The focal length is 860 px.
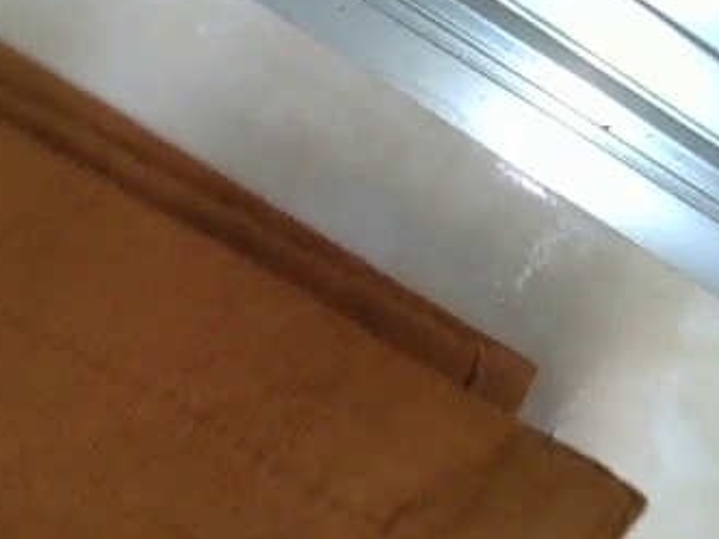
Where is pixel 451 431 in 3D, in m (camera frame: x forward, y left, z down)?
(0.104, -0.011, 0.020)

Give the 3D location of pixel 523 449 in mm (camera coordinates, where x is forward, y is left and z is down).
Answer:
(106, -20, 22)

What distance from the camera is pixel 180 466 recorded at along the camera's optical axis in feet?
0.327

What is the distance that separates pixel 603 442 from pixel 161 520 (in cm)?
6.0

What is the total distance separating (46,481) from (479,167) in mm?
64

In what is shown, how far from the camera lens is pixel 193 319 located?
0.097 m

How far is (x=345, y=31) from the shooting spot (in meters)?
0.106

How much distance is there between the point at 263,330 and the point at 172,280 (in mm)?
12

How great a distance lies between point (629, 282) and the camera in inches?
4.52

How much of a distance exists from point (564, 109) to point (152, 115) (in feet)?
0.182

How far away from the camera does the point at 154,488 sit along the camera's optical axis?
0.326 feet

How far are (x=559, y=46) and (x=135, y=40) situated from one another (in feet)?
0.181

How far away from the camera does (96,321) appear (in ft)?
0.308

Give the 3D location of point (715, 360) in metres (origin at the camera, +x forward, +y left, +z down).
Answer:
(0.121, -0.048, 0.013)

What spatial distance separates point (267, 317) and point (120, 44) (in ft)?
0.112

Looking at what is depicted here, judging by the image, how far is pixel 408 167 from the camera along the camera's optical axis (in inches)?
4.07

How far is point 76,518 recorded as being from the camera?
0.320 feet

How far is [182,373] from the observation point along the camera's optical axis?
0.098 meters
